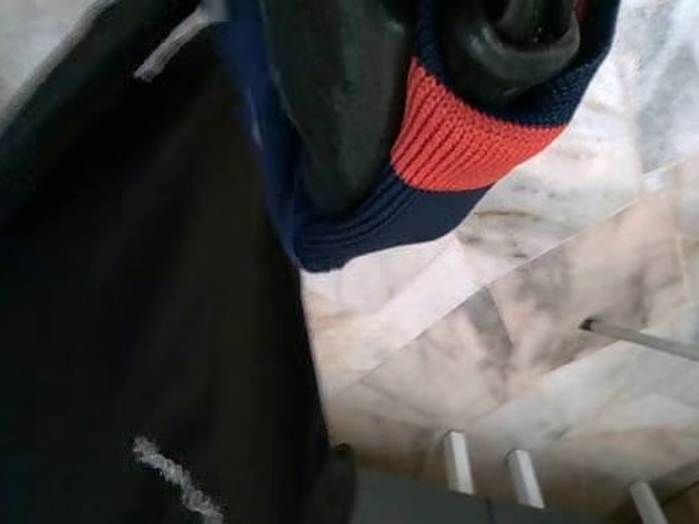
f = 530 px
**Give me the depth of the spot at pixel (341, 205). Measure in millimeters.**
around 76 mm

**What distance is the spot at pixel (639, 389) from the camera at, in millimeters?**
around 1181 mm

**From the camera's point of view, how much farther is the spot at pixel (466, 323) than the spot at pixel (392, 66), in millimeters?**
around 999 mm

**what is distance of the spot at pixel (679, 141) to the camera
Measure in millimeters.**
around 815 mm

